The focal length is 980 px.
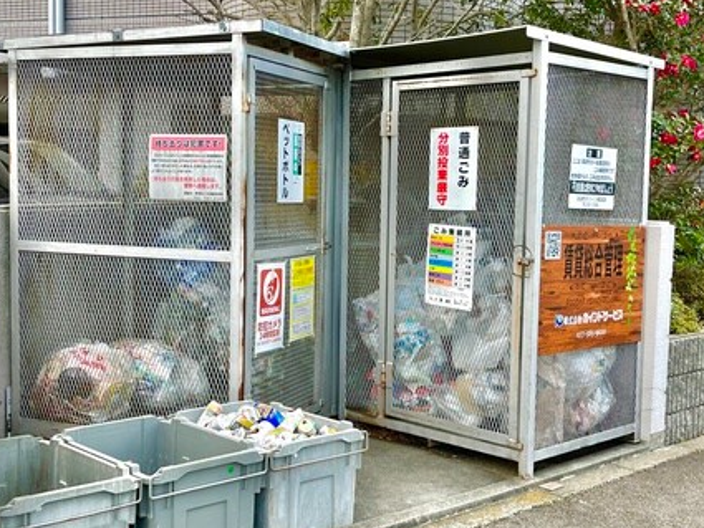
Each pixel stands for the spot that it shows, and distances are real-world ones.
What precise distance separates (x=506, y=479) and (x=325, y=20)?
433cm

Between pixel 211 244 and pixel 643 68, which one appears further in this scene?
pixel 643 68

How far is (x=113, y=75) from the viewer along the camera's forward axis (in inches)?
210

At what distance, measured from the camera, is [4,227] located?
5.53 metres

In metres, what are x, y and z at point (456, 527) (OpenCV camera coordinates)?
(0.53, 1.33, 4.97)

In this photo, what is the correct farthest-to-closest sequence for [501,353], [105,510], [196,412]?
[501,353] → [196,412] → [105,510]

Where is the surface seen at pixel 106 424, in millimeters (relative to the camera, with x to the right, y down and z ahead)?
(-1154, 756, 4618)

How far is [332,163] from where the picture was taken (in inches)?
245

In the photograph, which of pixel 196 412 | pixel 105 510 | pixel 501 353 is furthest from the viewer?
pixel 501 353

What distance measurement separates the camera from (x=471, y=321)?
588 centimetres

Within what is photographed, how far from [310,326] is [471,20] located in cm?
415

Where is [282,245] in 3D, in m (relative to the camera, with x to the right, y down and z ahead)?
(-0.39, -0.10, 5.56)

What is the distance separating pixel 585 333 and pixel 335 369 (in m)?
1.59

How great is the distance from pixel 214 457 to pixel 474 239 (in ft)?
7.52

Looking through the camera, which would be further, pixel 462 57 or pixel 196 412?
pixel 462 57

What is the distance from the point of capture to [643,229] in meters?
6.36

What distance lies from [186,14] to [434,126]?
7208 millimetres

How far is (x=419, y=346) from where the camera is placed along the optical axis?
6075mm

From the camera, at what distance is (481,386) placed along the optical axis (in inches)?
229

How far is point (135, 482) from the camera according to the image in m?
3.90

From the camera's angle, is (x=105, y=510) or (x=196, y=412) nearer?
(x=105, y=510)

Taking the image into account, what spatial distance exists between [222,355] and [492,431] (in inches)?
66.3

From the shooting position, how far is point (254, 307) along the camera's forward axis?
5.23m
